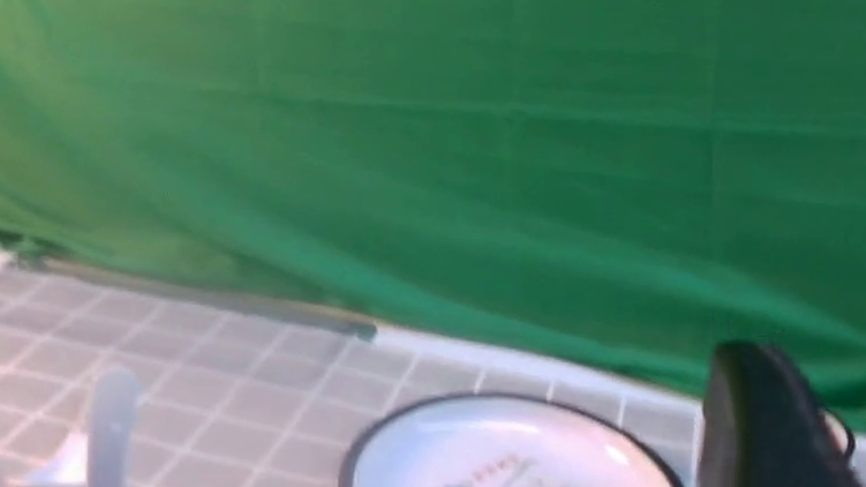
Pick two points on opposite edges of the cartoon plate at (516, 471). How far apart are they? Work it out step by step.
True span: about 17.9 cm
Edge pixels: (343, 465), (668, 465)
Span in pixels = 668 - 343 = 325 px
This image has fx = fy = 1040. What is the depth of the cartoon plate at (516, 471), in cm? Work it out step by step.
Distance from the camera = focal length * true span / span in pixels = 1040 * 17.9 / 325 = 57.3 cm
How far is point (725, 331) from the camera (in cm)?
70.1
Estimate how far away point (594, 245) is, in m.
0.71
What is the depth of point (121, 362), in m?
0.67
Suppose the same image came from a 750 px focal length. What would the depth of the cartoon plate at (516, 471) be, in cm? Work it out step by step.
Distance from the camera = focal length * true span / span in pixels = 750 * 17.9 / 325 = 41.3 cm
